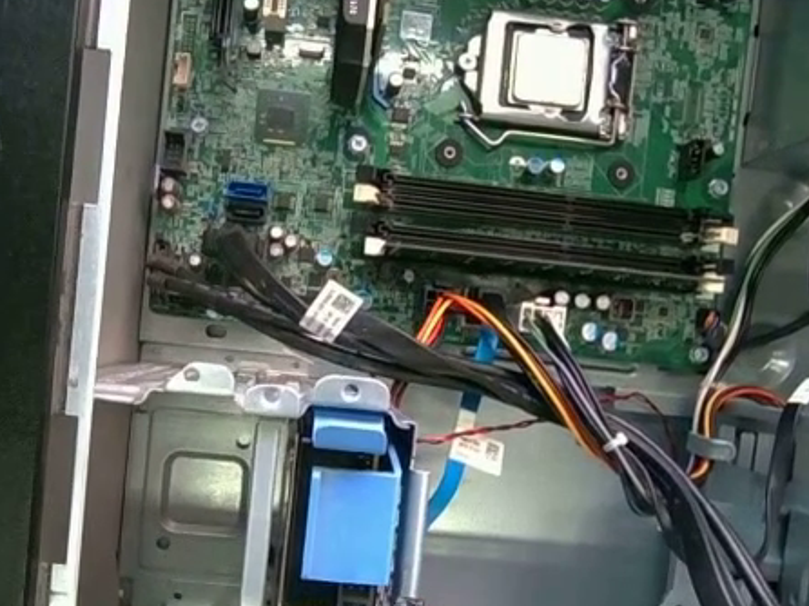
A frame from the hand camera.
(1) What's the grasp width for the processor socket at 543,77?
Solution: about 0.048 m
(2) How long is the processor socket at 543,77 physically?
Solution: about 0.071 m
